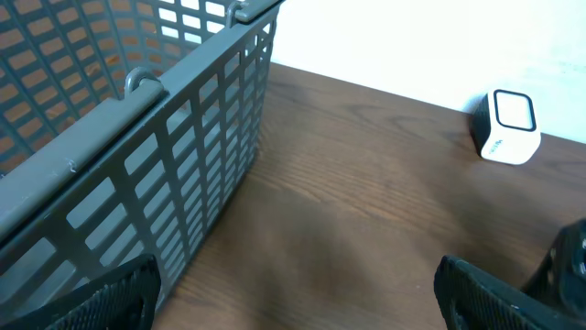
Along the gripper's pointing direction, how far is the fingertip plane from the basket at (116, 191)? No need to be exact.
6 centimetres
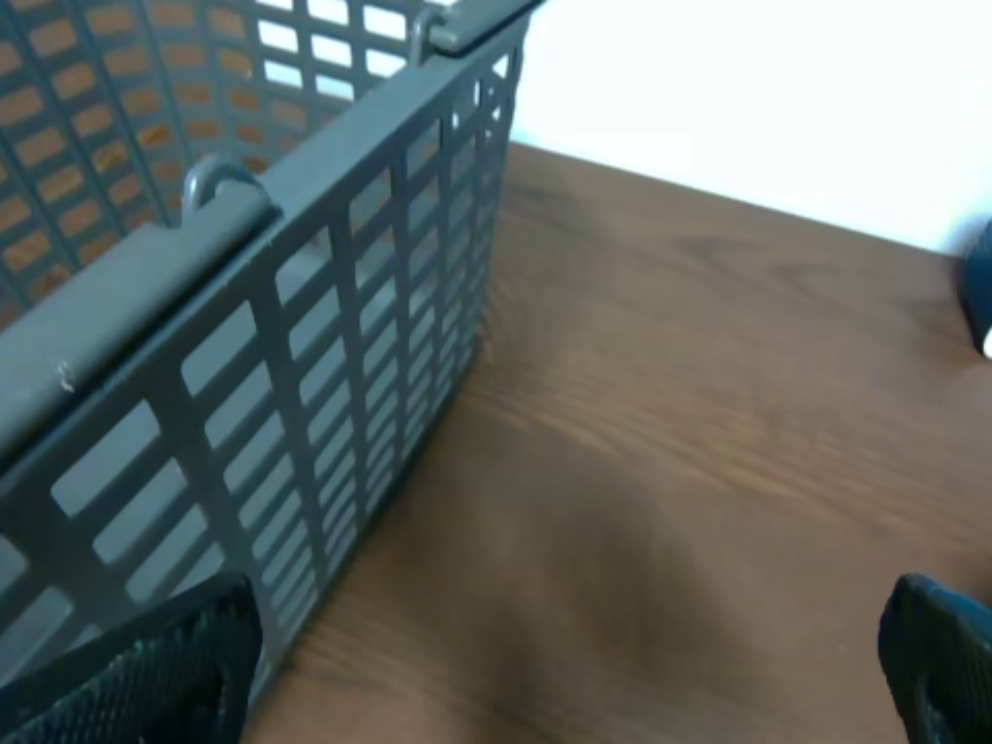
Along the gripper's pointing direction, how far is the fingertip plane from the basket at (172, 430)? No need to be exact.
6 centimetres
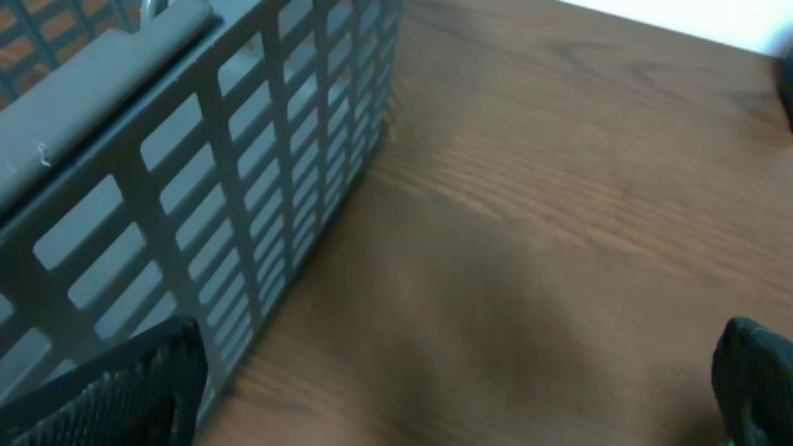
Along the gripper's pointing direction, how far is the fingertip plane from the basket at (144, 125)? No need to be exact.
5 centimetres
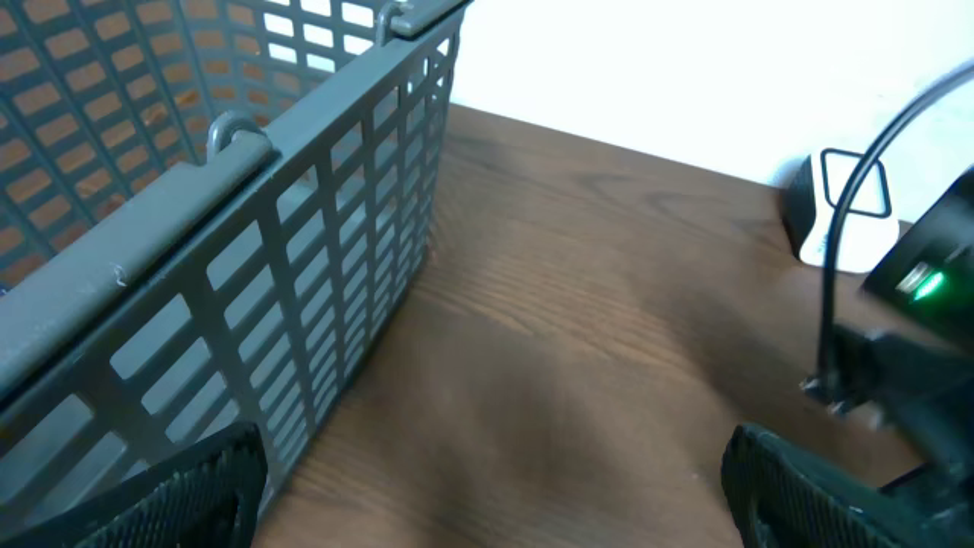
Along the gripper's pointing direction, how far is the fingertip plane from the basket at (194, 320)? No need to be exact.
6 centimetres
